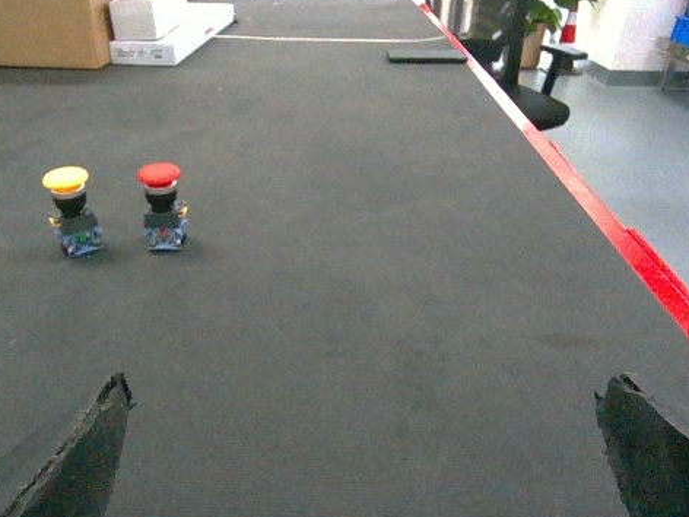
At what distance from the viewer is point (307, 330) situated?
462 millimetres

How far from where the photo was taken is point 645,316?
503mm

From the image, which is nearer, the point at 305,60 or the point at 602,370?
the point at 602,370

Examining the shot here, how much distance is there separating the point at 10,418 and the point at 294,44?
121.0 cm

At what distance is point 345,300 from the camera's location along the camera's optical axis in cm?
50.2

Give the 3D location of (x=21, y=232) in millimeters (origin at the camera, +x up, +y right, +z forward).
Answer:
(26, -326, 572)

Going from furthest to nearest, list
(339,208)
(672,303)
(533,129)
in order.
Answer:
(533,129)
(339,208)
(672,303)

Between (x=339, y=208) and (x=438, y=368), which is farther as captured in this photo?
(x=339, y=208)

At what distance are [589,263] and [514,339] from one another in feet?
0.523

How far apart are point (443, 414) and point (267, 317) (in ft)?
0.525

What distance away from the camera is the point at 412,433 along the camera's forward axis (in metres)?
0.381

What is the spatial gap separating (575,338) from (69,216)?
445mm

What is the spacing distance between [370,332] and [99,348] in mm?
207

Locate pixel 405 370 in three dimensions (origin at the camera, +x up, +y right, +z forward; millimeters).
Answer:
(-81, 44, 429)

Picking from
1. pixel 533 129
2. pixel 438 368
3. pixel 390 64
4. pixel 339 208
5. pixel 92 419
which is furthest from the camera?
pixel 390 64

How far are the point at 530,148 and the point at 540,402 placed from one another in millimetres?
526

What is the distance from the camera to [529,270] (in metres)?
0.561

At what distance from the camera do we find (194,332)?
17.82 inches

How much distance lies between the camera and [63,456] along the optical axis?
7.6 centimetres

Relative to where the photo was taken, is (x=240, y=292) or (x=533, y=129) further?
(x=533, y=129)

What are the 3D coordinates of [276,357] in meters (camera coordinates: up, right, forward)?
(-0.073, -0.050, 0.434)

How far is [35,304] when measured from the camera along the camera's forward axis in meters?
0.472

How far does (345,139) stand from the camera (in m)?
0.853
